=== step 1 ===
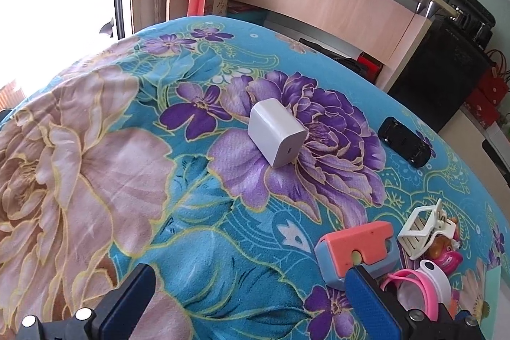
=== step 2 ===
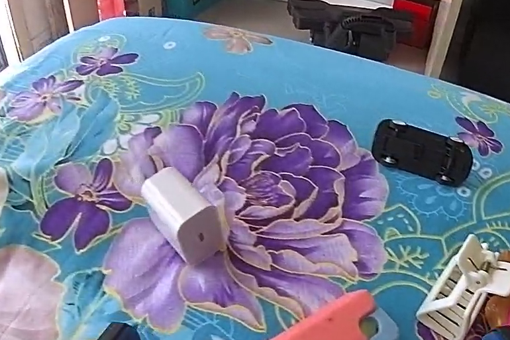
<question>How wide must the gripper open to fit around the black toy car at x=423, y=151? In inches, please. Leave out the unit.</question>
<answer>1.4</answer>
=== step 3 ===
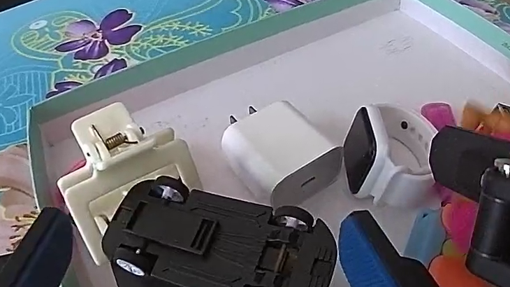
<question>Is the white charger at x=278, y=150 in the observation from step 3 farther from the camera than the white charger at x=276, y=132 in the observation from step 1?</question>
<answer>Yes.</answer>
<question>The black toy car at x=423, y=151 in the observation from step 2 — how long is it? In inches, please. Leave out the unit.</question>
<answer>3.0</answer>
